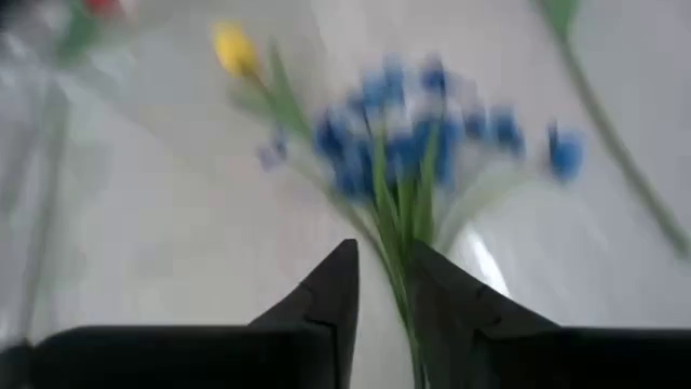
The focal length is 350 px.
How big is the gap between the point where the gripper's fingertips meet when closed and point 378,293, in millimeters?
133

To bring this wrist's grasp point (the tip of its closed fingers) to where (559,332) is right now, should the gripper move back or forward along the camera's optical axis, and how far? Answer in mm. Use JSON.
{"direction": "back", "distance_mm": 60}

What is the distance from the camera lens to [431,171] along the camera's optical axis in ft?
0.85

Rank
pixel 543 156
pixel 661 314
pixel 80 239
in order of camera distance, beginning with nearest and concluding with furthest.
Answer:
pixel 661 314, pixel 543 156, pixel 80 239

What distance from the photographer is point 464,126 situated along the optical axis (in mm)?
267

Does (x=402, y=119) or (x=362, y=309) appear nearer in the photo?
(x=362, y=309)

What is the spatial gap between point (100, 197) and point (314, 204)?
216 millimetres

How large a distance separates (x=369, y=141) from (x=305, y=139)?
5.7 cm

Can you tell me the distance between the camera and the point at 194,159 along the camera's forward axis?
319 mm

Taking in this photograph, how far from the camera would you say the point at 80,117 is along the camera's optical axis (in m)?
0.38

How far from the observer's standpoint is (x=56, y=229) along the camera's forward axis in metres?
0.33

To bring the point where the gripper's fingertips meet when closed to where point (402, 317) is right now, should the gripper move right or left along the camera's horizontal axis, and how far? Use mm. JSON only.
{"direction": "right", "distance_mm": 23}

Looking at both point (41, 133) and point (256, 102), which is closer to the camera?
point (256, 102)

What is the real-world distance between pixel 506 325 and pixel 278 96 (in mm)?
303

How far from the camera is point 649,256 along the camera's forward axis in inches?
8.08

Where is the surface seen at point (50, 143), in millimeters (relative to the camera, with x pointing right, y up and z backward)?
(-328, 58, -377)

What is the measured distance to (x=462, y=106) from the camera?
0.28 meters

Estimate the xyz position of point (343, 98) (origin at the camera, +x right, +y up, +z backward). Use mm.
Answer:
(-6, 85, -306)

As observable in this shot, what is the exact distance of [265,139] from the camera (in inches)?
12.15

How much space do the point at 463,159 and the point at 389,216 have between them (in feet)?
0.23

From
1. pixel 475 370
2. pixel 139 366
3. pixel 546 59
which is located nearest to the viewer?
pixel 139 366

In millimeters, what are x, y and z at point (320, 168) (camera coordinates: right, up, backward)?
(-24, 23, -284)

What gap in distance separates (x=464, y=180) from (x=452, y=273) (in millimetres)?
181

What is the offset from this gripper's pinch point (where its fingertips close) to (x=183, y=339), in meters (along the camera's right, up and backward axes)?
(-0.027, 0.004, 0.074)

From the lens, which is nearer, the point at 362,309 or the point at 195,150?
the point at 362,309

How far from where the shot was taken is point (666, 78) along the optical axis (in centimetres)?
24.5

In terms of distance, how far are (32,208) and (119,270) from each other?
0.468 feet
